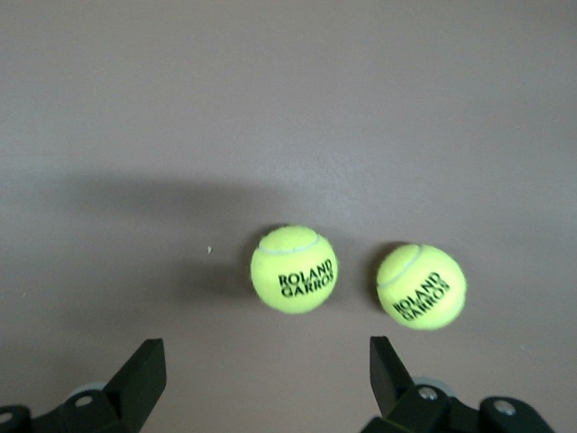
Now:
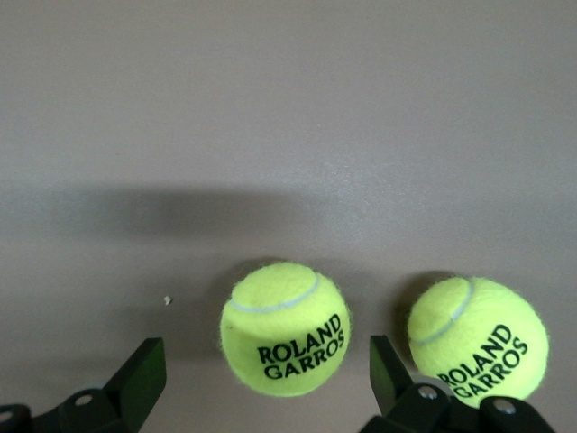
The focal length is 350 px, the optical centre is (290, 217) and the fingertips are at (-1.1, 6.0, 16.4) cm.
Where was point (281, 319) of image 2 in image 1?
[294, 258]
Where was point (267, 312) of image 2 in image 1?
[285, 254]
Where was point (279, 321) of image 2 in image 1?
[292, 259]
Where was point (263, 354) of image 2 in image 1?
[281, 279]
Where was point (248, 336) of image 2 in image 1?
[271, 268]
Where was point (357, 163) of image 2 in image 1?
[350, 161]
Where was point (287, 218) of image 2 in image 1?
[298, 197]
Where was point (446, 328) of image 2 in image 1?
[401, 274]
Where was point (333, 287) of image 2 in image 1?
[328, 243]
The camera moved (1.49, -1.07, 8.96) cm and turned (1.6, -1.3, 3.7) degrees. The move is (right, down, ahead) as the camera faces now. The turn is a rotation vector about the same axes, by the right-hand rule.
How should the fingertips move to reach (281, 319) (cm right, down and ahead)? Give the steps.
Same point in image 1: (294, 258)
Lens distortion: small
Corrected for the turn = (294, 258) rotated by (-1.6, 1.3, -3.7) degrees = (305, 267)
Disparity in y = 267 - 319 = -52 px
Pixels from centre = 267 - 217 = 50 px
Depth = (focal length × move down - pixels from centre × move ahead) / disparity = (350 × (-1.07) - 50 × 8.96) / (-52) = (-374.5 - 448) / (-52) = -822.5 / (-52) = 15.8 cm
Right of the camera = (x - centre x) × depth / focal length = (281 - 290) × 15.8 / 350 = -0.4 cm
Down from the camera = (y - centre y) × depth / focal length = (319 - 217) × 15.8 / 350 = 4.6 cm
From the fingertips = (right, down, depth) - fingertips = (-0.4, 4.6, 15.8) - (-1.1, 6.0, 16.4) = (0.7, -1.4, -0.6) cm
If I closed now, would that point be between the fingertips? maybe
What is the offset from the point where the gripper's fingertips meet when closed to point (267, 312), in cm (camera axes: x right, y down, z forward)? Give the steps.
Same point in image 1: (285, 254)
Lens distortion: small
Corrected for the turn = (285, 254) rotated by (-1.6, 1.3, -3.7) degrees = (296, 264)
Disparity in y = 264 - 312 = -48 px
Pixels from centre = 264 - 217 = 47 px
Depth = (focal length × move down - pixels from centre × move ahead) / disparity = (350 × (-1.07) - 47 × 8.96) / (-48) = (-374.5 - 421.12) / (-48) = -795.62 / (-48) = 16.6 cm
Right of the camera = (x - centre x) × depth / focal length = (267 - 290) × 16.6 / 350 = -1.1 cm
Down from the camera = (y - centre y) × depth / focal length = (312 - 217) × 16.6 / 350 = 4.5 cm
From the fingertips = (right, down, depth) - fingertips = (-1.1, 4.5, 16.6) - (-1.1, 6.0, 16.4) = (0.0, -1.5, 0.2) cm
If I closed now, would that point be between the fingertips? maybe
